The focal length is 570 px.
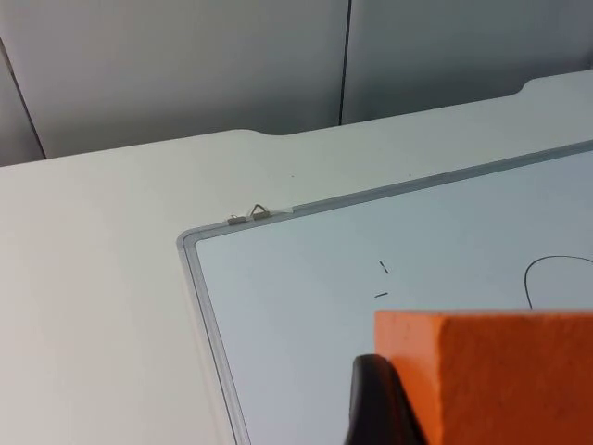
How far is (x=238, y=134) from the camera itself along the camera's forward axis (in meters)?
0.720

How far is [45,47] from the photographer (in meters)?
0.641

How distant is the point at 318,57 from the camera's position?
734 mm

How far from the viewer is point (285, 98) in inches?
30.17

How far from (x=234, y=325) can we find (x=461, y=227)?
258 millimetres

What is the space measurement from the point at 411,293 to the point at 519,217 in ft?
0.540

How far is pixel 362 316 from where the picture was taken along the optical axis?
512 mm

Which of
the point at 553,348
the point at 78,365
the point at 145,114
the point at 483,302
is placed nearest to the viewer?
the point at 553,348

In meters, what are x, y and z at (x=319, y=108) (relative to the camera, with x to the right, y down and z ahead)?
(0.027, -0.173, 0.792)

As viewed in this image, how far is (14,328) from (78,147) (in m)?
0.308

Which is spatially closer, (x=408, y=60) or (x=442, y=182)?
(x=442, y=182)

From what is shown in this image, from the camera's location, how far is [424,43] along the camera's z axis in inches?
29.96

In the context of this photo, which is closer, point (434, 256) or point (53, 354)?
point (53, 354)

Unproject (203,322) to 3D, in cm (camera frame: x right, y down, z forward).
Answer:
(-8.6, 8.0, 50.9)

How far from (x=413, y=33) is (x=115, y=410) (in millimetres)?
576

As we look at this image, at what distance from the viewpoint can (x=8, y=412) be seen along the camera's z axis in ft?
1.480

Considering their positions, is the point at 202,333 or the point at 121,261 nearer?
the point at 202,333

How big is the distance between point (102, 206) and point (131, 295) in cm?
13.5

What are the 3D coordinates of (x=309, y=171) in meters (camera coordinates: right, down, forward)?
(0.012, -0.073, 0.670)

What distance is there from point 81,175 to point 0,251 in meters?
0.129

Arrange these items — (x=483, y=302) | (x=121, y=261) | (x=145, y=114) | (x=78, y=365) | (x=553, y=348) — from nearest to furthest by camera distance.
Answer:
(x=553, y=348) → (x=78, y=365) → (x=483, y=302) → (x=121, y=261) → (x=145, y=114)

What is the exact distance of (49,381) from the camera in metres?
0.470

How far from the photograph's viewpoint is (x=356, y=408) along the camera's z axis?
90 mm
